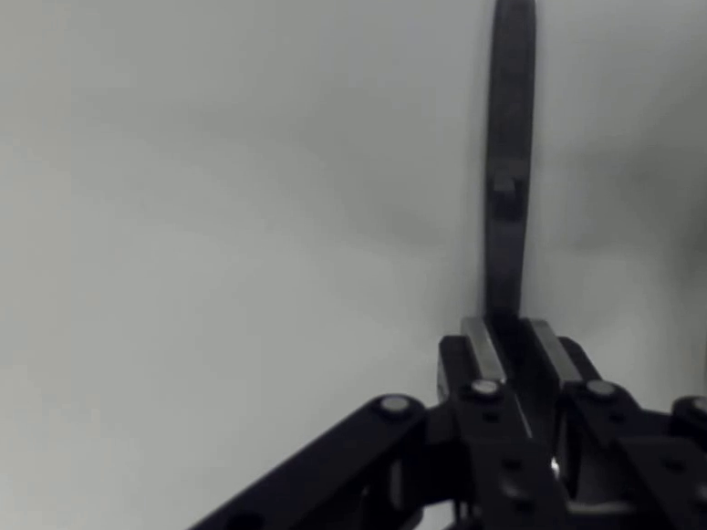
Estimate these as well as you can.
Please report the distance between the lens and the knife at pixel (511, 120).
about 0.158 m

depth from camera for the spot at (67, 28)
about 0.167 m

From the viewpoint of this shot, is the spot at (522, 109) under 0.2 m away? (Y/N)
Y

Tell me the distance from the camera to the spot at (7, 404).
about 0.183 m

